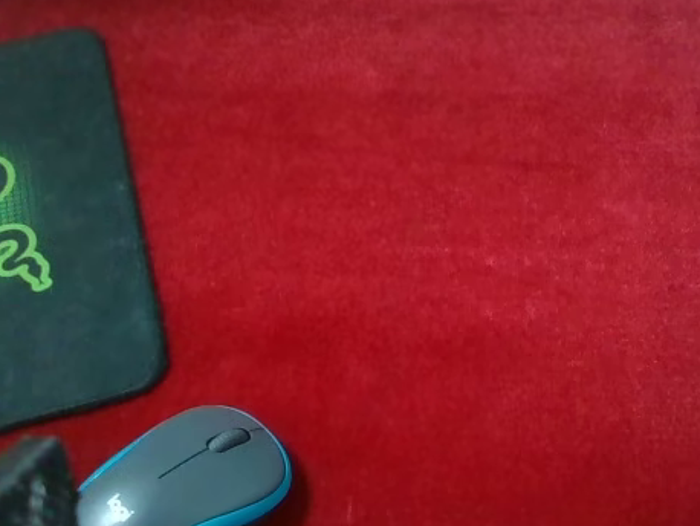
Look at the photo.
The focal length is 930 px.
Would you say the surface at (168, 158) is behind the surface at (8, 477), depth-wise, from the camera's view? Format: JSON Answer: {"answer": true}
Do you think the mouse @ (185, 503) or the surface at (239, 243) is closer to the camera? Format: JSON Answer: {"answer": "mouse @ (185, 503)"}
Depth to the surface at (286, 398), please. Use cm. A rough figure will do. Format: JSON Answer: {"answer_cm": 42}
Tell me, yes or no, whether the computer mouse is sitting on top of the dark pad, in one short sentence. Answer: No, the mouse is beside the pad, not on it.
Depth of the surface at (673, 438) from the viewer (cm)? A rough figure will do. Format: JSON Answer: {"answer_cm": 39}
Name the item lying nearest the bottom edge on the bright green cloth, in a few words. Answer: The cloth is red; a computer mouse.
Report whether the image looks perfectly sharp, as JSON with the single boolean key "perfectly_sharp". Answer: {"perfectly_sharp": false}
